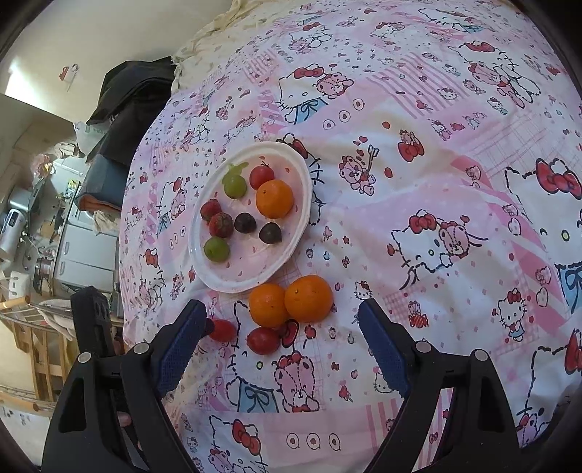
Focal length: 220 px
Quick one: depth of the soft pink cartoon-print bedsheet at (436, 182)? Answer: That's 15 cm.
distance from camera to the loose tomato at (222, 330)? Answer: Around 25 cm.
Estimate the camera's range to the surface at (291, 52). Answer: It's roughly 32 cm from the lens.
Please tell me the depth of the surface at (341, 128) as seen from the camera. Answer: It's 22 cm away.
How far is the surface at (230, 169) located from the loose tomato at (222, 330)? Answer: roughly 23 cm
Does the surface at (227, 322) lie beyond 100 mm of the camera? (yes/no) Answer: Yes.
